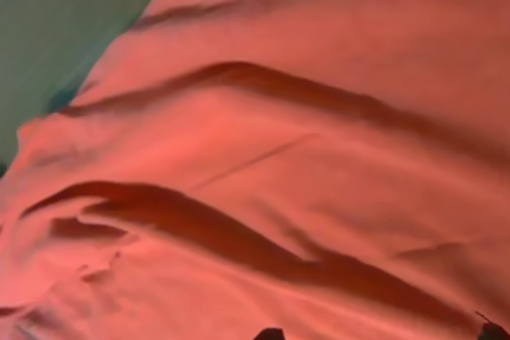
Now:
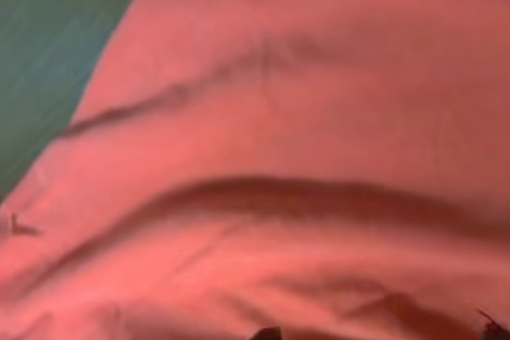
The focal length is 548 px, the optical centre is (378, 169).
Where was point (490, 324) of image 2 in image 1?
on the gripper
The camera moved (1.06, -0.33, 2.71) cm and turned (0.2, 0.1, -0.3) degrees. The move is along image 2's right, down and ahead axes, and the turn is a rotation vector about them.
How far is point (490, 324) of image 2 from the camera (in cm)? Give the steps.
Same point in image 1: it moves with the camera, so can't triangulate
Estimated depth ≈ 20.4 cm
